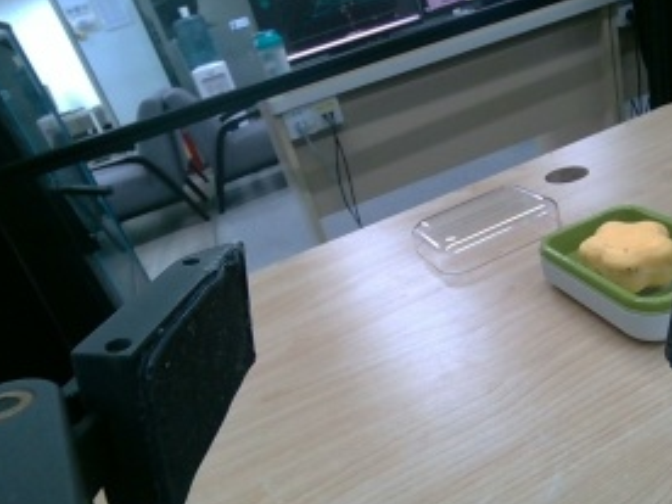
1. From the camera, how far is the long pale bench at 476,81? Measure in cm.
160.6 cm
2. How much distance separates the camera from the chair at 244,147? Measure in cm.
332.6 cm
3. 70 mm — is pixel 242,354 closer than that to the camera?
no
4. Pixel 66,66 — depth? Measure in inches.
153.0 in
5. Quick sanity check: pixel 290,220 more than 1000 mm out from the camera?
yes
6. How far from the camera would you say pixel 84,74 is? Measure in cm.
391.7 cm
